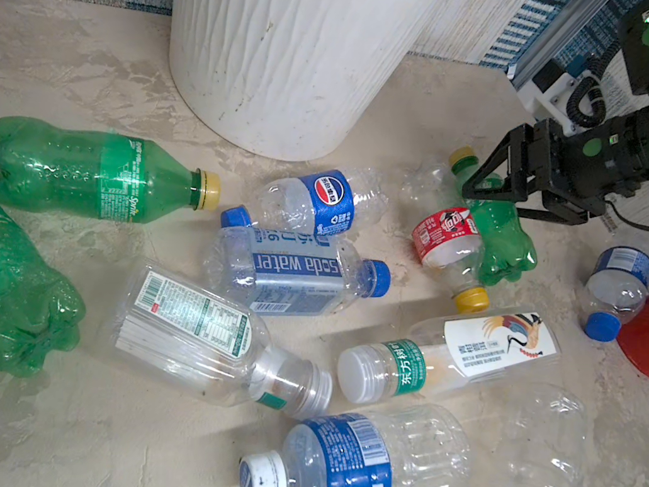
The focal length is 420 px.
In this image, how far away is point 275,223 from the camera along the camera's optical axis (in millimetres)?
356

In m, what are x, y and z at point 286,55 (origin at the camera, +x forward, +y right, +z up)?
(0.352, -0.033, 0.140)

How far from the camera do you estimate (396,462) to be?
0.27 meters

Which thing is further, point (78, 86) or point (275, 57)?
point (78, 86)

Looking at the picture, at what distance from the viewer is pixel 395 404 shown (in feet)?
1.20

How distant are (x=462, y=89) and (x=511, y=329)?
460 mm

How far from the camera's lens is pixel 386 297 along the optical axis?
42.5 centimetres

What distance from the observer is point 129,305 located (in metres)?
0.24

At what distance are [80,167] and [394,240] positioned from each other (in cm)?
31.2

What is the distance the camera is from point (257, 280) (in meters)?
0.30

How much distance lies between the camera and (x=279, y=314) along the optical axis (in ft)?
1.12

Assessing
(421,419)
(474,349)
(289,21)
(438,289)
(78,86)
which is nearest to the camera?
(421,419)

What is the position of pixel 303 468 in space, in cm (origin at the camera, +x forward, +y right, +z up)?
(25.3, -1.4, -13.1)

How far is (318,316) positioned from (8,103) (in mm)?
315

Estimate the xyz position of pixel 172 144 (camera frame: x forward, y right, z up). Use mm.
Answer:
(400, -147, 87)

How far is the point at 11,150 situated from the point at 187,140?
0.550 feet

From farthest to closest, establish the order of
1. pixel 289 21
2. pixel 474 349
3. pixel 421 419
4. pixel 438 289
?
pixel 438 289 > pixel 474 349 > pixel 289 21 > pixel 421 419

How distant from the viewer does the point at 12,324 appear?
0.21m

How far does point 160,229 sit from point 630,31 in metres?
0.41

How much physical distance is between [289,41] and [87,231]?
21.1 centimetres

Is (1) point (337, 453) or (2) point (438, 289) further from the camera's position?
(2) point (438, 289)

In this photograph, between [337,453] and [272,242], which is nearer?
[337,453]

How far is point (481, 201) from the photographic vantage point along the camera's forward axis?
1.571ft
